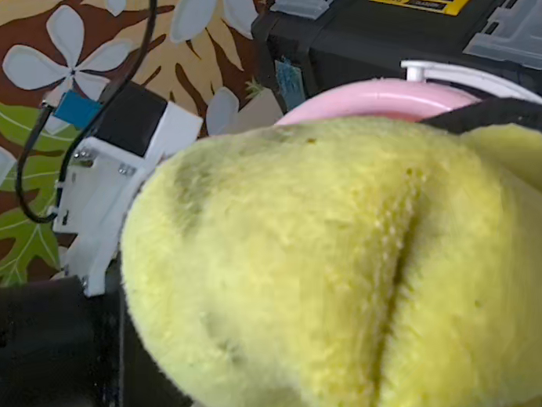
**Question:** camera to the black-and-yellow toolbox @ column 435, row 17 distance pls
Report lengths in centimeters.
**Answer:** Depth: 51.4 centimeters.

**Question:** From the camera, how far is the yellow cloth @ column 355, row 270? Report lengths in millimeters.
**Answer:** Depth: 77 millimeters.

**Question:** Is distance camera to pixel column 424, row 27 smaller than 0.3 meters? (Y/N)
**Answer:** N

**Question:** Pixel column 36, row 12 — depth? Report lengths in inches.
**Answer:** Looks like 25.6 inches.

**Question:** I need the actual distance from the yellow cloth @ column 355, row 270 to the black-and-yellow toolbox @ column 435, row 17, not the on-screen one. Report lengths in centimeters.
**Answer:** Estimated: 50.3 centimeters.

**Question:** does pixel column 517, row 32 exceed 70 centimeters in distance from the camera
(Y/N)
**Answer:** N

